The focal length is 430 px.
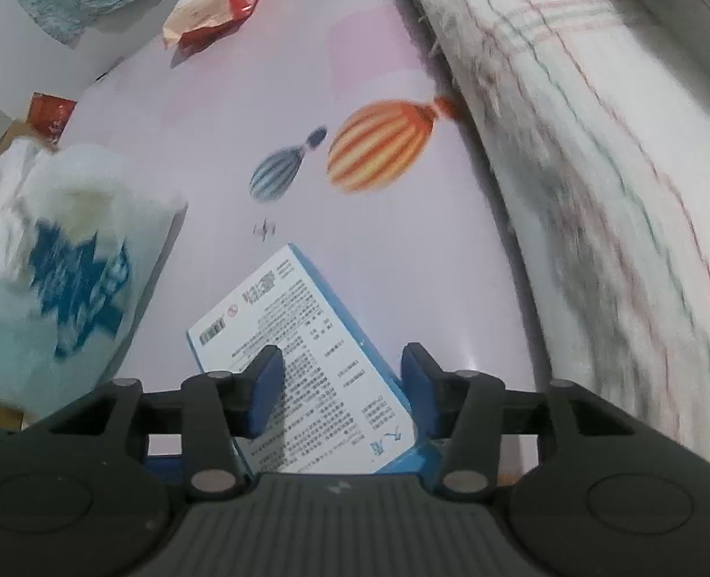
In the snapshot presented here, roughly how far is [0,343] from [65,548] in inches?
8.81

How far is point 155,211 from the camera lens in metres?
0.247

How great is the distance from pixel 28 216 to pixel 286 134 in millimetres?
169

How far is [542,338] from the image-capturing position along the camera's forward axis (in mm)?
144

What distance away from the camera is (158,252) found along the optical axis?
25.4cm

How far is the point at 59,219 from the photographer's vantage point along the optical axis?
20.4 centimetres

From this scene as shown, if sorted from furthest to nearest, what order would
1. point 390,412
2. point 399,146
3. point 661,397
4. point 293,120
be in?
point 293,120 → point 399,146 → point 390,412 → point 661,397

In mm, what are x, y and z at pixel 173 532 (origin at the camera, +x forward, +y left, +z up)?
(45, 23, -32)

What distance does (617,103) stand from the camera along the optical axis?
0.109 metres

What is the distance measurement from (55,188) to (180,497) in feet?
0.785

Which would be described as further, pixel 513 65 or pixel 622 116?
pixel 513 65

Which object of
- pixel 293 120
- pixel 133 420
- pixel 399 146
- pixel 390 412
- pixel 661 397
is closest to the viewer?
pixel 133 420

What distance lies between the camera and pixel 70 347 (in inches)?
8.19

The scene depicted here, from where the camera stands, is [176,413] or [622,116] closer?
[176,413]

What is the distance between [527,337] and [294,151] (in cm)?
16.4

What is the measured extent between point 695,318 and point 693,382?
0.016 m

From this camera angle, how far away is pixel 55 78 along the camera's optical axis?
132.4 centimetres

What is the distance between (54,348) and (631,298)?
0.267 m

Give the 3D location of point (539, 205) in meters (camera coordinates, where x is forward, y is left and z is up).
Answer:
(0.141, -0.066, 0.028)

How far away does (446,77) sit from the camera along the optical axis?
207mm

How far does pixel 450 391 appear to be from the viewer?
0.311 feet

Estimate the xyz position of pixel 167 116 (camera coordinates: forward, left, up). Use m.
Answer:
(0.343, 0.171, 0.155)

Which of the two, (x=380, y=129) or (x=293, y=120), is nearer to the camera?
(x=380, y=129)
